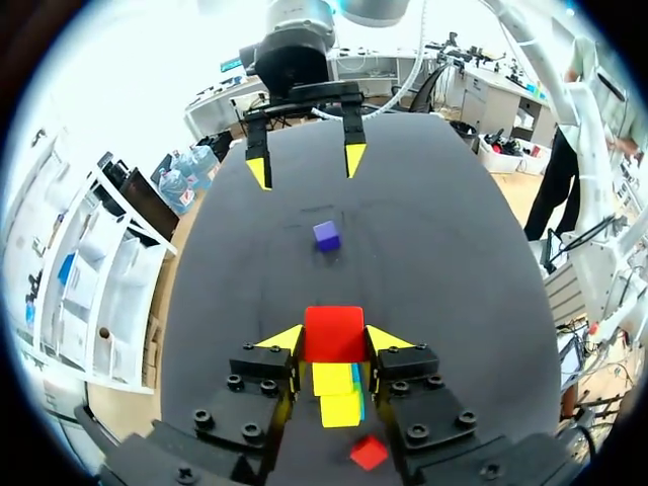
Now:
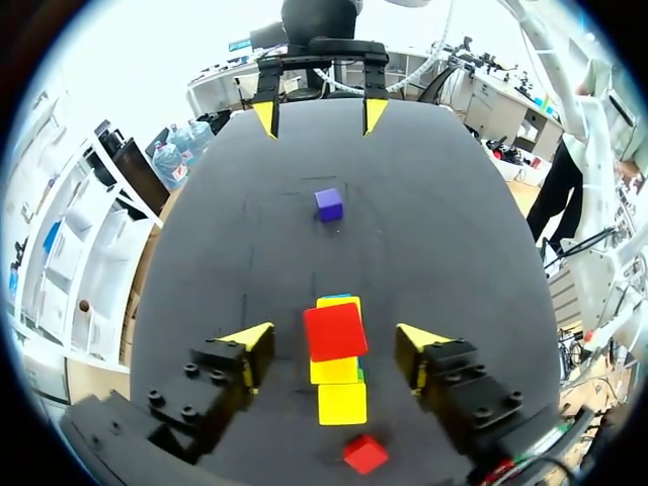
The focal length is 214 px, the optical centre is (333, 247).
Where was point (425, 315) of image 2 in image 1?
[419, 330]
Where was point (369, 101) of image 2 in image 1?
[348, 147]
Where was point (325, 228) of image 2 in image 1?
[325, 257]
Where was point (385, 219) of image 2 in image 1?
[379, 243]
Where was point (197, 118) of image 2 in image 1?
[198, 142]
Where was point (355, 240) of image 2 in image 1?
[353, 266]
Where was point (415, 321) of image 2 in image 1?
[410, 336]
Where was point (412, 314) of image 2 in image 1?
[405, 325]
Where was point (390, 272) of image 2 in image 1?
[385, 294]
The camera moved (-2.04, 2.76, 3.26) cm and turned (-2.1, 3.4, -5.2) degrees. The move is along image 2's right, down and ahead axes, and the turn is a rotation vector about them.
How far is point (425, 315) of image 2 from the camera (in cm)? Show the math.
Same point in image 1: (419, 330)
Lens distortion: too large to triangulate
Depth ≈ 22.0 cm
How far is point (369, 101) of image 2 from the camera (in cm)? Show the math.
Same point in image 1: (348, 147)
Lens distortion: too large to triangulate
Depth ≈ 16.1 cm
